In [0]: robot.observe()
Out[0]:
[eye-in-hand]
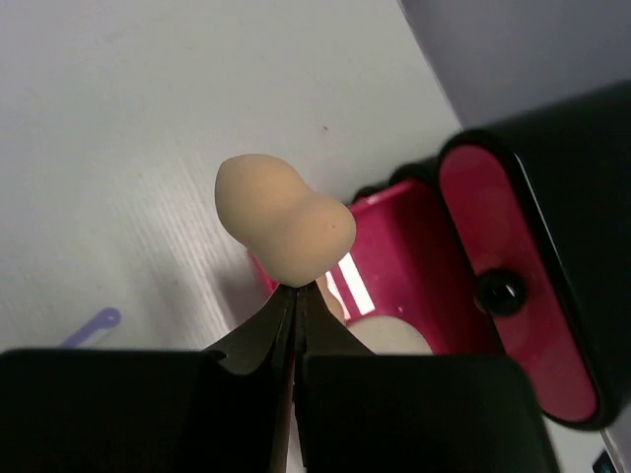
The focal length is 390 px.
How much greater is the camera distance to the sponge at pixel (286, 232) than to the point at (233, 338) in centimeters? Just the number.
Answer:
4.1
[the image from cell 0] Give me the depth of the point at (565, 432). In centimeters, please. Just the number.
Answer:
43.7
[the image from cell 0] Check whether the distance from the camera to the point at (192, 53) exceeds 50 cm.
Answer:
no
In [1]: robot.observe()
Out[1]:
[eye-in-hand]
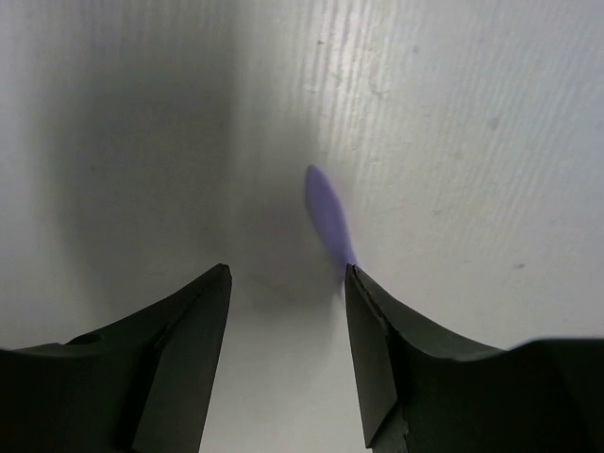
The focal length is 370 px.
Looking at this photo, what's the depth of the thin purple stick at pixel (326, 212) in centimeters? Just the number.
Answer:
15.0
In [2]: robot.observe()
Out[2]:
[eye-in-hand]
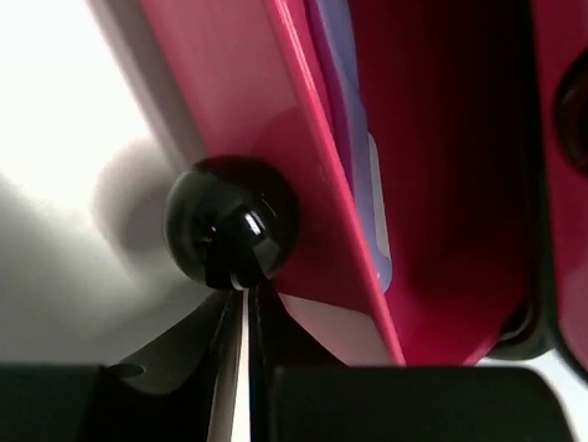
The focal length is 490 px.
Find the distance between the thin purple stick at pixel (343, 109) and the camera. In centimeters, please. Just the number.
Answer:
13.8
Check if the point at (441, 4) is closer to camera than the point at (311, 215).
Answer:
no
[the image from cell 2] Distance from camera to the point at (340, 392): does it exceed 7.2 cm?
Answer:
no
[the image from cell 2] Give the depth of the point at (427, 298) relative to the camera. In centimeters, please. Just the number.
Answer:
17.6
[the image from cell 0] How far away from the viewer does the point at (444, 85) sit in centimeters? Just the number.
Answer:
45.9
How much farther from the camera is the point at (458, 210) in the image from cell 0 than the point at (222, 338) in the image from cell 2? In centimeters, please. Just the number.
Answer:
14.6
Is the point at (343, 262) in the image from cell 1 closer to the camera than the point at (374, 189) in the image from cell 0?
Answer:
yes
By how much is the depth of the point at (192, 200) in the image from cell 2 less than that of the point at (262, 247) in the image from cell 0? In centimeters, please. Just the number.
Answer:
3.3
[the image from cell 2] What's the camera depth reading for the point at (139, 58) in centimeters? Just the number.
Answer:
12.0
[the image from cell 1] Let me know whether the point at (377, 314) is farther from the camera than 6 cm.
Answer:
yes
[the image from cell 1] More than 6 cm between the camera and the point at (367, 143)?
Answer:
yes
